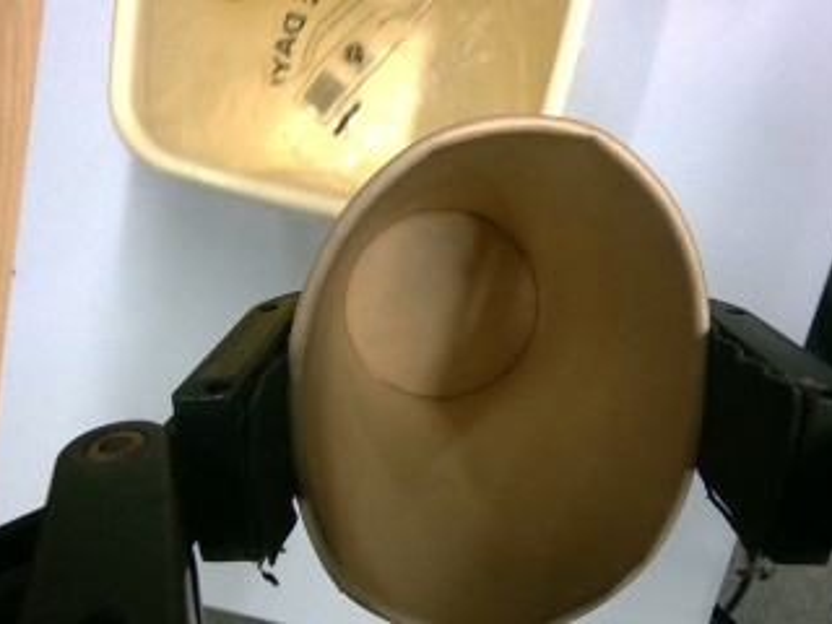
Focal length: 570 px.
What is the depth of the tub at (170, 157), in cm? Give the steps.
True size ≈ 15.8 cm
Edge pixels: (113, 107), (562, 107)
Size in pixels = 562 − 113 = 449 px
Distance from the camera = focal length × true size ÷ size in pixels = 570 × 15.8 ÷ 449 = 20.1 cm
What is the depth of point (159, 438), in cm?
6.8
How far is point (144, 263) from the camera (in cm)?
35.7
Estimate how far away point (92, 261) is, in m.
0.357
